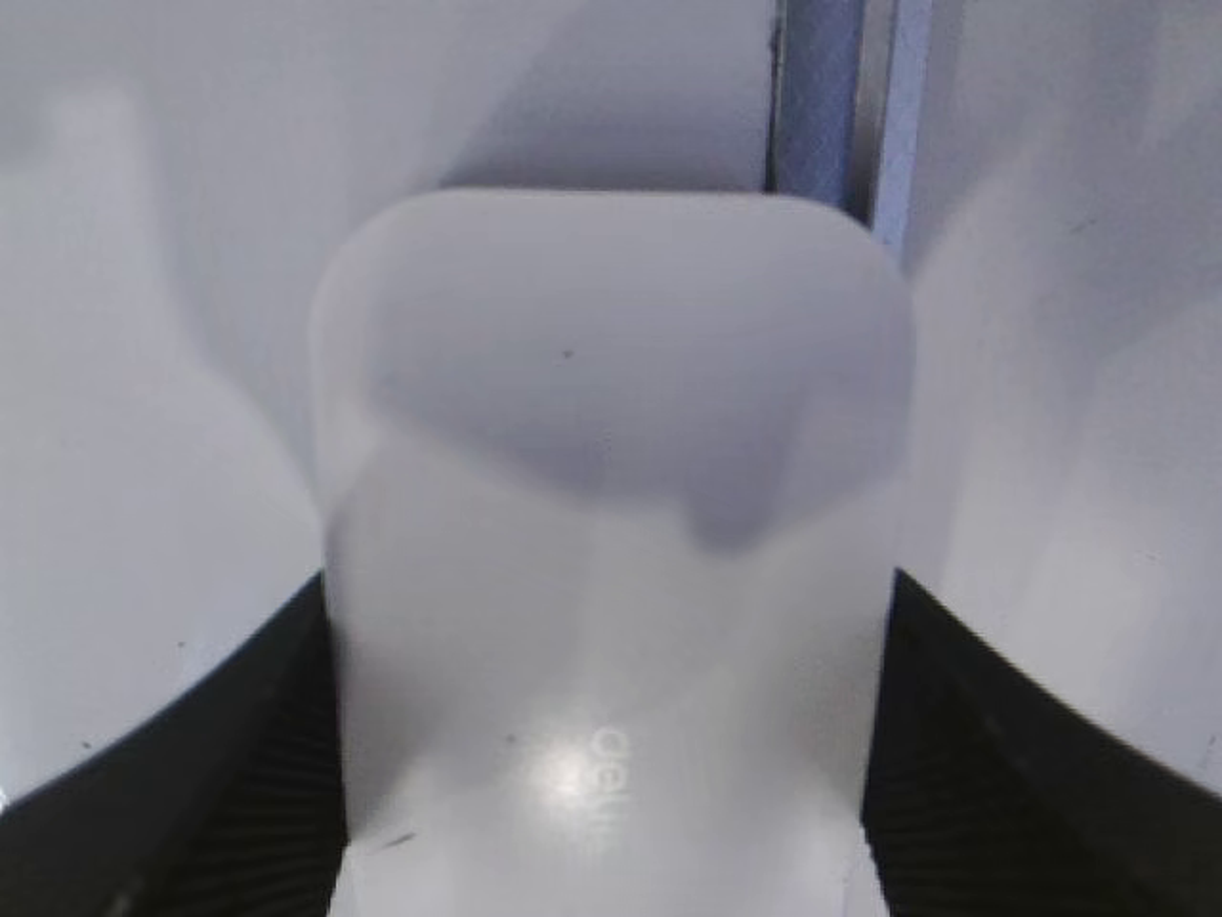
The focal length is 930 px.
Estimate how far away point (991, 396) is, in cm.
14.8
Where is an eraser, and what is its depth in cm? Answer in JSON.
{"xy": [611, 423], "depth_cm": 10.2}
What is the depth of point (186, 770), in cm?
7.5
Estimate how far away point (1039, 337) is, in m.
0.145
